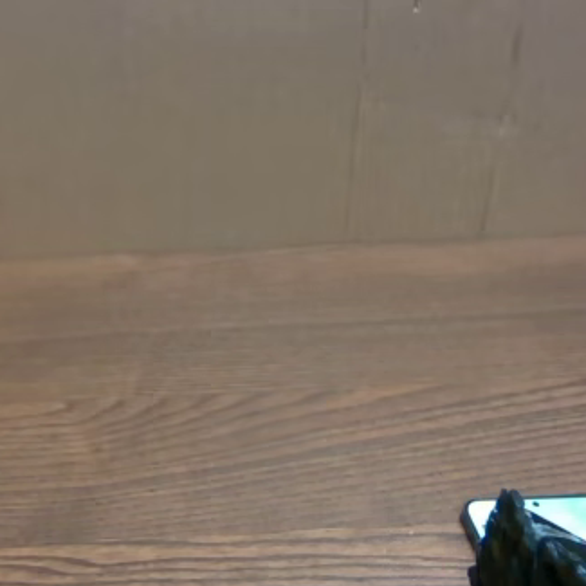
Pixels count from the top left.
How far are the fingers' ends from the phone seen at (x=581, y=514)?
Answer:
27.7 centimetres in a straight line.
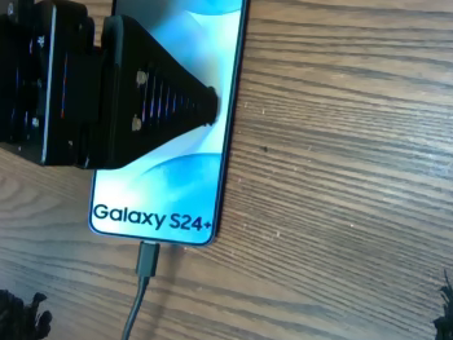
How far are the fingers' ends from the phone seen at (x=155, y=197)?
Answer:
17.1 centimetres in a straight line.
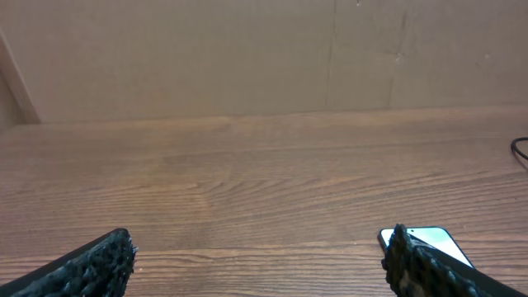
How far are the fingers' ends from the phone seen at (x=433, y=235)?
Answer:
27.7 centimetres in a straight line.
